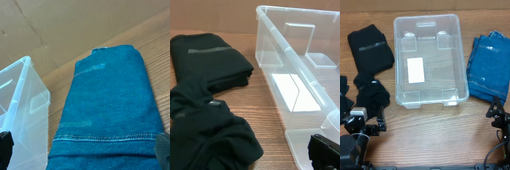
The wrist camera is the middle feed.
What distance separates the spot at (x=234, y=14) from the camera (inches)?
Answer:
Approx. 21.5 in.
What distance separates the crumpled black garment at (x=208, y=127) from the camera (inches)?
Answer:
Approx. 7.6 in.
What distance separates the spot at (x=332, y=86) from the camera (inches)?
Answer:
Approx. 16.5 in.
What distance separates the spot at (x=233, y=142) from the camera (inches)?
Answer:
Approx. 7.5 in.
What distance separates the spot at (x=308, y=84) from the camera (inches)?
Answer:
Approx. 7.0 in.
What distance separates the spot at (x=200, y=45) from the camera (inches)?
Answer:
Approx. 15.4 in.
